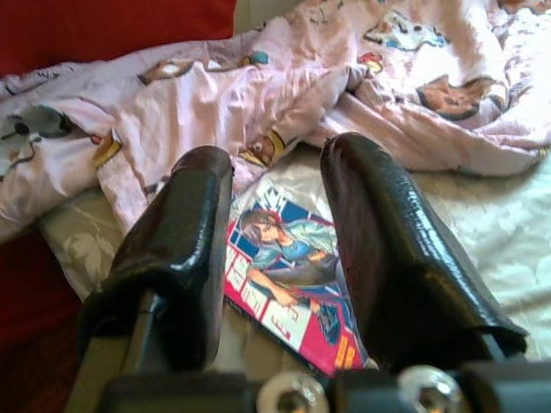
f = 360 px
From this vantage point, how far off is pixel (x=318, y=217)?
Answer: roughly 43.5 centimeters
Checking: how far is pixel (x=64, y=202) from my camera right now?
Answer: roughly 50.6 centimeters
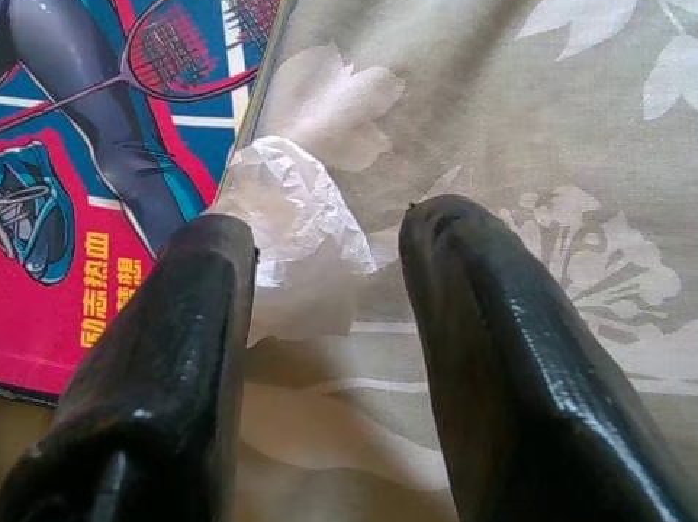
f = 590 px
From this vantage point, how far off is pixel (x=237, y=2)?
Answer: roughly 15.5 centimeters
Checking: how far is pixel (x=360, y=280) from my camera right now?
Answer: roughly 12.8 centimeters
